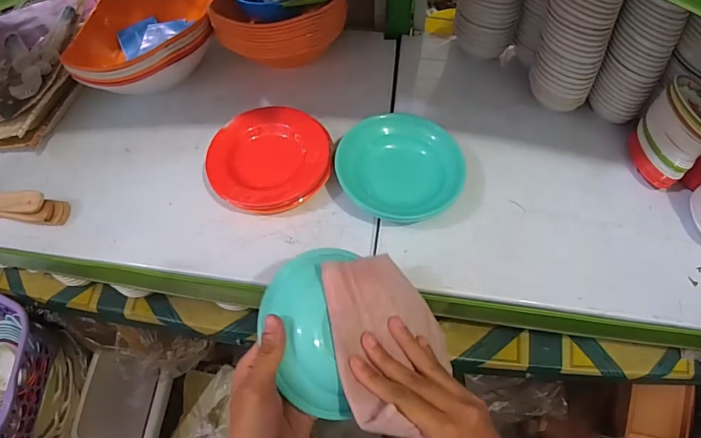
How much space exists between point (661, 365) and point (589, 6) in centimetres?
51.9

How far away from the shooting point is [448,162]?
0.484 m

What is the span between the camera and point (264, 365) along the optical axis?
0.293 m

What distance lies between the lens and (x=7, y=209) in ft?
1.508

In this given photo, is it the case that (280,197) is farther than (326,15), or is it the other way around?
(326,15)

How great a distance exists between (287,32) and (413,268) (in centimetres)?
32.3

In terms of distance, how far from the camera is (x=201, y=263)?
0.467 meters

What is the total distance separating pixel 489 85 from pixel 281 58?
12.10 inches

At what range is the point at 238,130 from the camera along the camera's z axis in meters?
0.504

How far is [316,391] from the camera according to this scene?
318 mm

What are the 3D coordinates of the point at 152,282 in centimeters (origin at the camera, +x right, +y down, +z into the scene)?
(-23.5, 7.2, 47.9)

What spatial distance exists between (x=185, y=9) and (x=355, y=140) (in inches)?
15.23

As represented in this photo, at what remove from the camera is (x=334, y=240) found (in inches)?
18.81

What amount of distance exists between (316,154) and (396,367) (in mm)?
267

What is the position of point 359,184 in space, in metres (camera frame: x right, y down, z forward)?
(0.010, -0.038, 0.486)

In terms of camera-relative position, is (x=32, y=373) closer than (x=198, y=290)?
No

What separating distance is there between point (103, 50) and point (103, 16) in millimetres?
65

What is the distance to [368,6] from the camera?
2.165 ft

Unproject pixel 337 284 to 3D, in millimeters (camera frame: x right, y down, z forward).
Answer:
(-10, 48, 324)

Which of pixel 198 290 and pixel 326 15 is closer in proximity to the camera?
pixel 198 290

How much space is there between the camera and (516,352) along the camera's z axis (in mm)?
537
